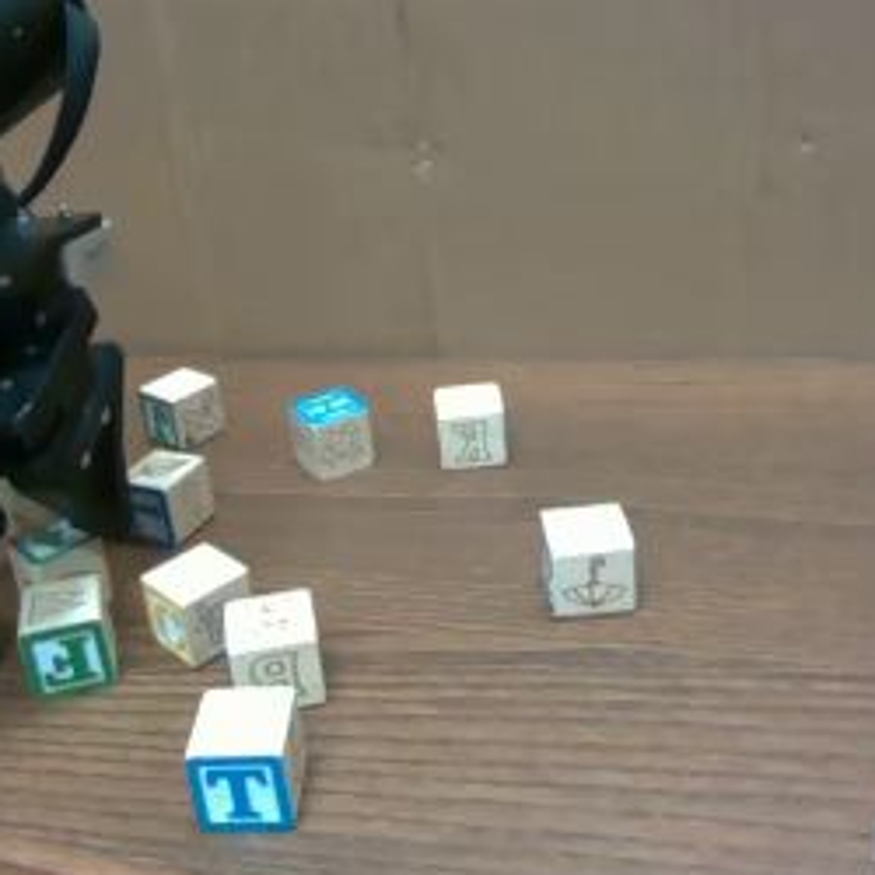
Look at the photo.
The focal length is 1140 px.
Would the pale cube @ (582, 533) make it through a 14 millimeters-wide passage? no
